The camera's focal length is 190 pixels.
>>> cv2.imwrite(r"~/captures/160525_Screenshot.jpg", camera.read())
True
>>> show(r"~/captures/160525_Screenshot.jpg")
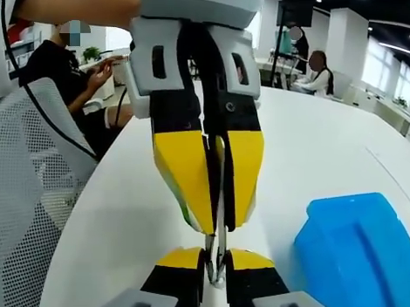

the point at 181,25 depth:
97 mm.
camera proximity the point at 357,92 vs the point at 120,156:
The point at 120,156.
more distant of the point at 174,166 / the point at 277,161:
The point at 277,161.
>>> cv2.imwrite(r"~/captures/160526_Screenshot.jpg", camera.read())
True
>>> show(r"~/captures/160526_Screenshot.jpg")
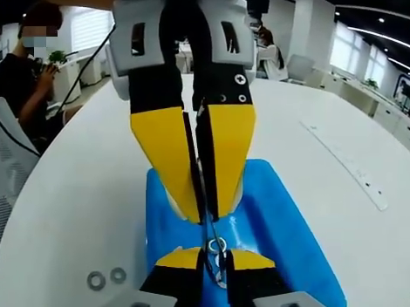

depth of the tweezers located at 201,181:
78 mm.
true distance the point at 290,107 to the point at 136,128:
533 mm.
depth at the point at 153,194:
152 mm.
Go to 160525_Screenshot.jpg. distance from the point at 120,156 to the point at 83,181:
72 mm.
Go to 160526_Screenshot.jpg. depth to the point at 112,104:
446 mm.
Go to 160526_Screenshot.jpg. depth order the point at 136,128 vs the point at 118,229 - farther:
The point at 118,229.
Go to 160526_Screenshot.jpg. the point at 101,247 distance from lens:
146 mm.
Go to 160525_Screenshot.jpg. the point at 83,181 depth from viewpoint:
232 mm.
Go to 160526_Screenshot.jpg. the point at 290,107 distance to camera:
500 mm.
